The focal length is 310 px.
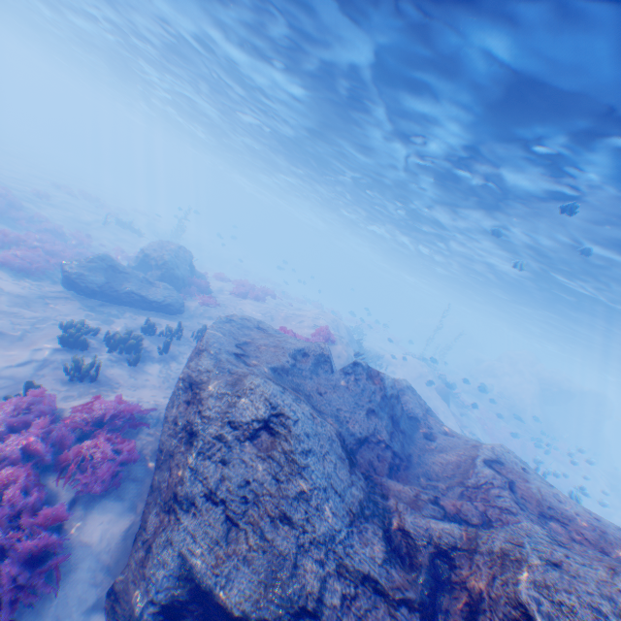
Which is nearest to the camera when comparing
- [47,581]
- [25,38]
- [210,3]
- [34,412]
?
[47,581]

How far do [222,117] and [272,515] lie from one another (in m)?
29.8

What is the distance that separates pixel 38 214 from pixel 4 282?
1294cm

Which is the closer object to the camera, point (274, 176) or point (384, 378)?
point (384, 378)

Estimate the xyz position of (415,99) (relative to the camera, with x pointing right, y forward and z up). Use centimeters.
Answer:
(370, 1090, 741)

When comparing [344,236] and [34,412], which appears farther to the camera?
[344,236]

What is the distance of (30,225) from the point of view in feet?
62.9

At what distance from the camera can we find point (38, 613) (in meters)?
4.53

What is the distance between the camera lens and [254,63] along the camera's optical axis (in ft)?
48.1

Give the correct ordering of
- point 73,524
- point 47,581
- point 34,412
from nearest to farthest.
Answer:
point 47,581 < point 73,524 < point 34,412

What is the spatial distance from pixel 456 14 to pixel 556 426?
40.1 m

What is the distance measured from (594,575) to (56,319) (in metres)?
14.9

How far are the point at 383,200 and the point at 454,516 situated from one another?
21.7 m

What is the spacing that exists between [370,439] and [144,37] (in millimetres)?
25707

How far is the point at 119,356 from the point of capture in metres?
11.0

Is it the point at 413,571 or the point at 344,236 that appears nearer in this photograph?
the point at 413,571

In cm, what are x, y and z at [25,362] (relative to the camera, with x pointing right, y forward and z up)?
(-812, 885, -148)

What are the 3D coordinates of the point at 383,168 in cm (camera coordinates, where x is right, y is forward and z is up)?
(425, 1800, 824)

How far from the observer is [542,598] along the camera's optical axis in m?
3.62

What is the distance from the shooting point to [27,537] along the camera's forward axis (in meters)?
4.61

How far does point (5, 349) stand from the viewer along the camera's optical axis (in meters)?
8.92

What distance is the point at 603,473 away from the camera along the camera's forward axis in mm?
32406

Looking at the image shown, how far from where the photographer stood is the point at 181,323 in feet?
49.1
